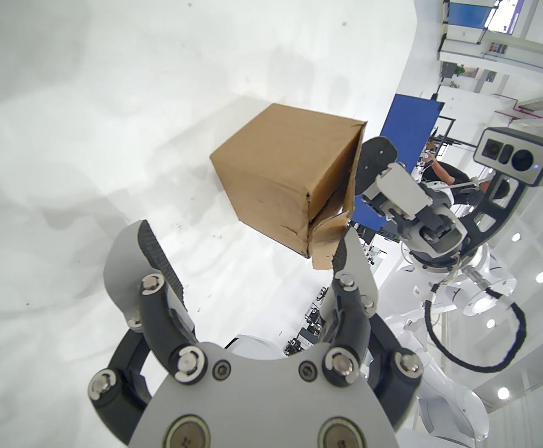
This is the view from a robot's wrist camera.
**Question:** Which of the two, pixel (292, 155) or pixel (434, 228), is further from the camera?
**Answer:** pixel (434, 228)

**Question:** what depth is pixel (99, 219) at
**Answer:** approx. 4.1 inches

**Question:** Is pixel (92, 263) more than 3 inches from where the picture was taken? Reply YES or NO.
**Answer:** YES

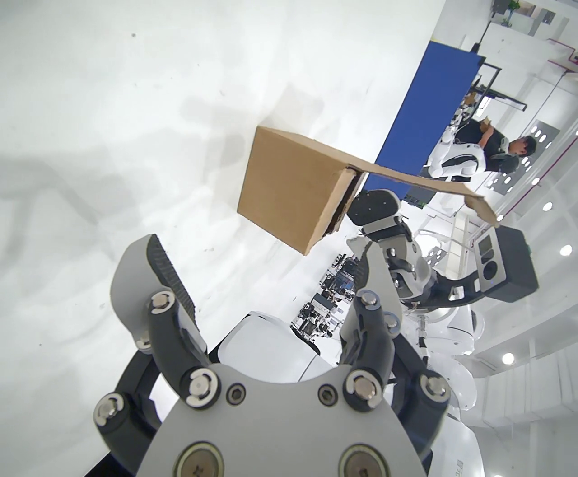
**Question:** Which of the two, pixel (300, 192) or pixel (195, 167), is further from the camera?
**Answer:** pixel (300, 192)

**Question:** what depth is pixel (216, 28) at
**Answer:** approx. 4.1 inches

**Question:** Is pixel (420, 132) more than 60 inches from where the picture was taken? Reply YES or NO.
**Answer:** NO

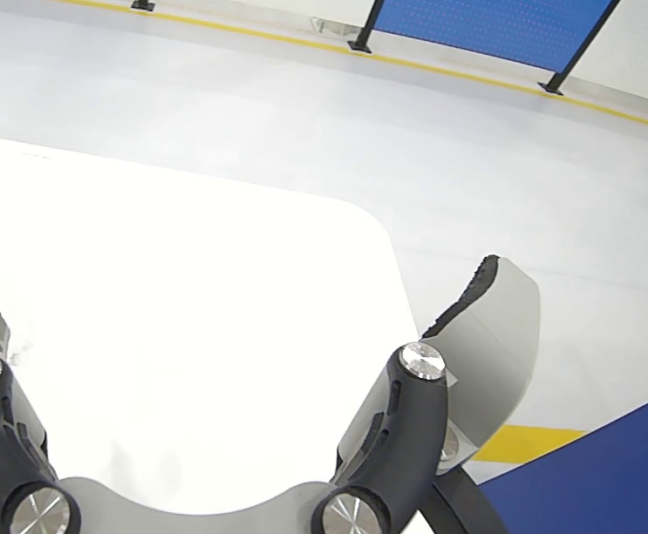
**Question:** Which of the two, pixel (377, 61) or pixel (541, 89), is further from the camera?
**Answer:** pixel (541, 89)

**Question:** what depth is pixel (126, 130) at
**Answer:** approx. 59.2 inches

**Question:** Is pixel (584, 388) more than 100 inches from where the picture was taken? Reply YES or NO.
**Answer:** NO

